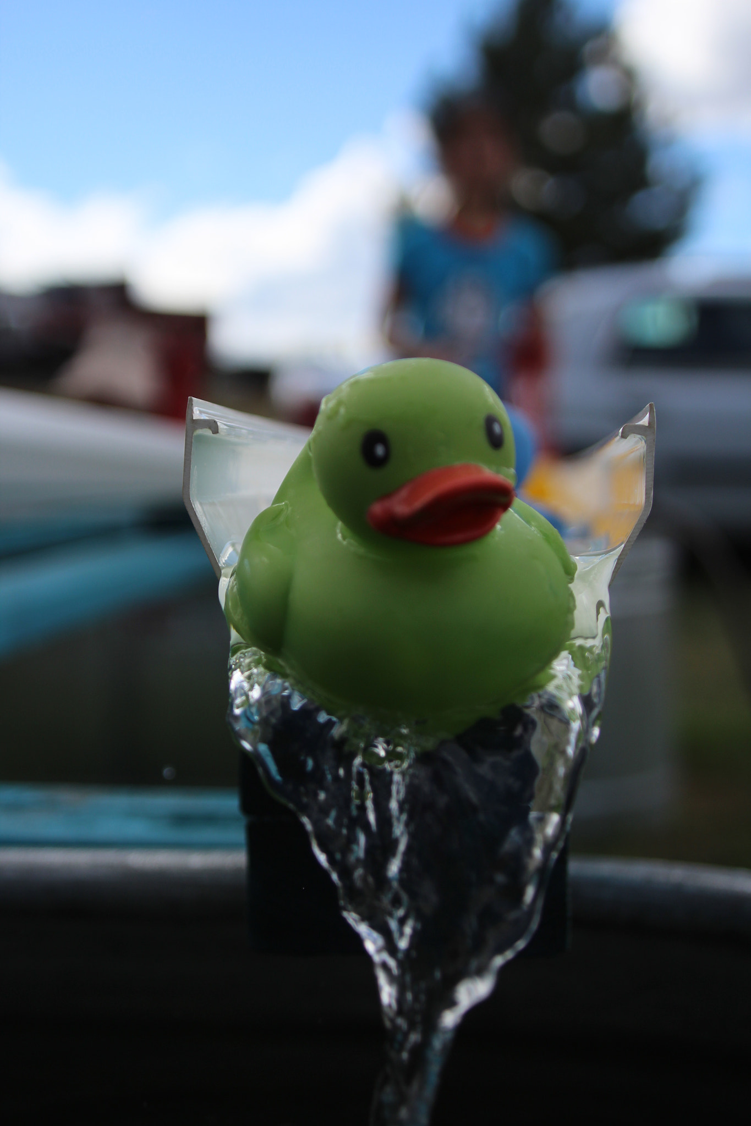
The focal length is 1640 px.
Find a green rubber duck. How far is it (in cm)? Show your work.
Location: (407, 555)
Opposite edges: (394, 363), (425, 728)
Apparent span = sqrt((425 - 394)^2 + (728 - 363)^2) = 366 px
Real span: about 7.2 cm
Depth = focal length * real span / apparent span = 1640 * 7.2 / 366 = 32.3 cm
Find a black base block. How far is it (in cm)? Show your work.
Location: (312, 890)
Opposite edges: (249, 868), (569, 936)
Apparent span = sqrt((569 - 249)^2 + (936 - 868)^2) = 327 px
Real span: about 7.5 cm
Depth = focal length * real span / apparent span = 1640 * 7.5 / 327 = 37.6 cm
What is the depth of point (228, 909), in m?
0.438
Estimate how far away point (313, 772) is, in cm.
35.0
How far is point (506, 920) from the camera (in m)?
0.354
